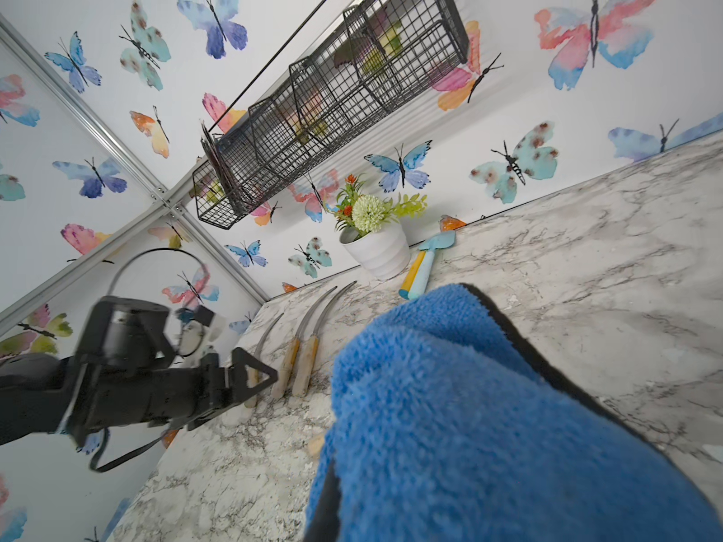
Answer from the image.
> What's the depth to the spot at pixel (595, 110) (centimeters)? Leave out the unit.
46.3
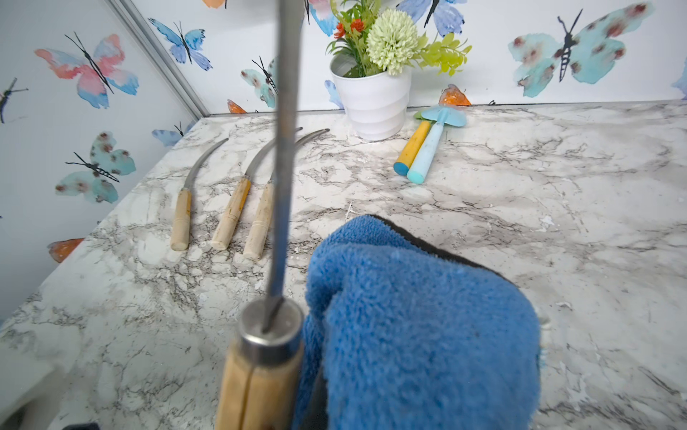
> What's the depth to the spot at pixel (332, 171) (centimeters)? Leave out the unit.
40.8
